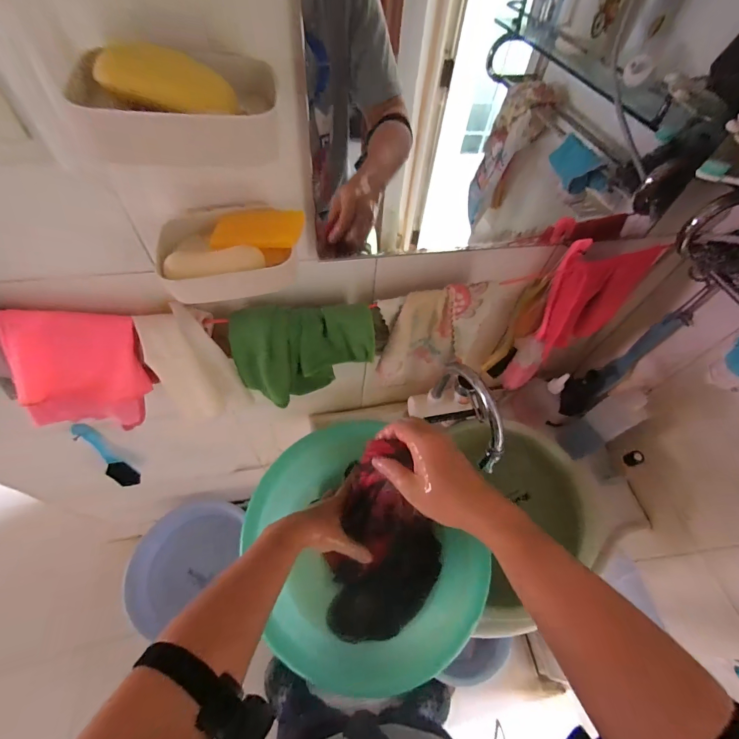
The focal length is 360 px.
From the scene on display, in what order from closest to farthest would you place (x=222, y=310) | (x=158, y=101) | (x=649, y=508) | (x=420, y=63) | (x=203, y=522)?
(x=158, y=101), (x=222, y=310), (x=649, y=508), (x=203, y=522), (x=420, y=63)

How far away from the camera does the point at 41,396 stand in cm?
39.1

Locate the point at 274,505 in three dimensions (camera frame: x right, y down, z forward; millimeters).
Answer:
(-149, 211, 554)

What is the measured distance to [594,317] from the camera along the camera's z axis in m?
0.551

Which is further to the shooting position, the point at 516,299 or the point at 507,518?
the point at 516,299

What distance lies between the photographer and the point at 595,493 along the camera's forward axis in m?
0.741

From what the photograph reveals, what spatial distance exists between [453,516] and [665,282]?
0.519 metres

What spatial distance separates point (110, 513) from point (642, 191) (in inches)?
67.14

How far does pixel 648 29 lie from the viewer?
0.513 m

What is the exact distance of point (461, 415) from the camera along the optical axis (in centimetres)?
72.9

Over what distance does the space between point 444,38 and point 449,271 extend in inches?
54.46

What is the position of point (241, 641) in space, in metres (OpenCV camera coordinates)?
(-0.118, 0.250, 0.327)

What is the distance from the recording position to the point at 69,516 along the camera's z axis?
1235mm

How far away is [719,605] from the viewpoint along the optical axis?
0.562 metres

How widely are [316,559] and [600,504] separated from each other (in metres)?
0.585

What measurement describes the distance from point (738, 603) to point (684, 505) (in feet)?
0.464

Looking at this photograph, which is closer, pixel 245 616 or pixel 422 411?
pixel 245 616

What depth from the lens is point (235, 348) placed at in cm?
44.7

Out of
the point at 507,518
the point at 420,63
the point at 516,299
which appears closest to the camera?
the point at 507,518

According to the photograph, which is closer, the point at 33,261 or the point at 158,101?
the point at 158,101

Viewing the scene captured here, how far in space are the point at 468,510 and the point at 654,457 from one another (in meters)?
0.536

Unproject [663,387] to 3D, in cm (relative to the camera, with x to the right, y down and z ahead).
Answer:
(51.8, 3.2, 62.7)

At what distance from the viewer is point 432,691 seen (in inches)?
40.57
